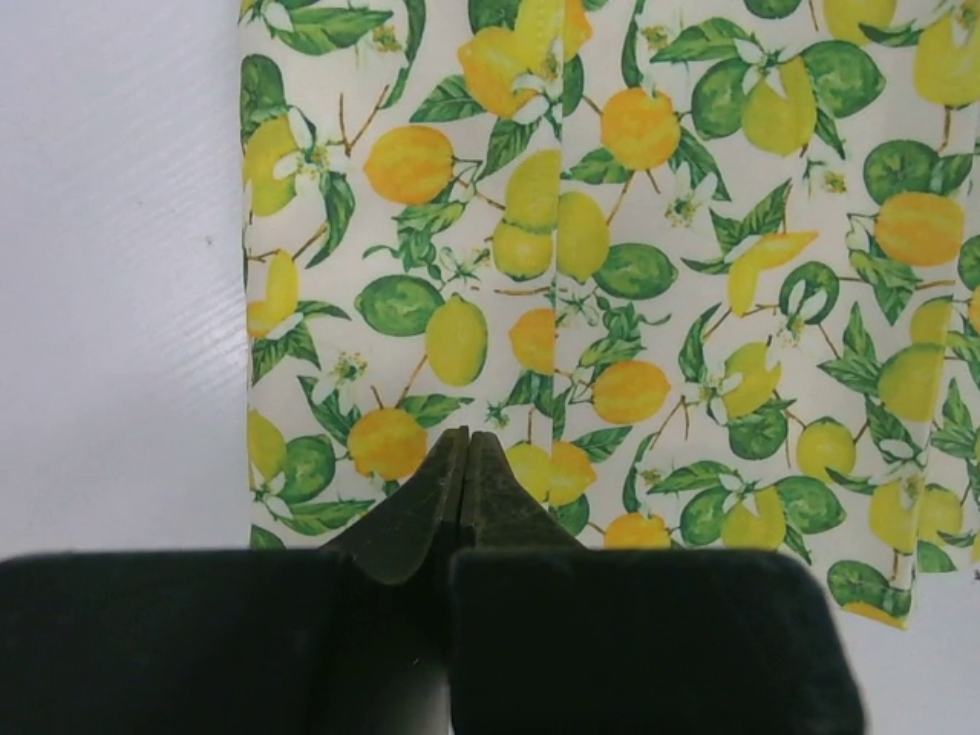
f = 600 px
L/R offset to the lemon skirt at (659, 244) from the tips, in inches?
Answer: Looks like 2.1 inches to the right.
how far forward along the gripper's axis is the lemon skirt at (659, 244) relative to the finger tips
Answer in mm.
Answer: Looks like 56 millimeters.
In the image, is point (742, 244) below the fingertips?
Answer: No.
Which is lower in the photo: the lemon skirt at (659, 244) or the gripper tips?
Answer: The gripper tips are lower in the photo.
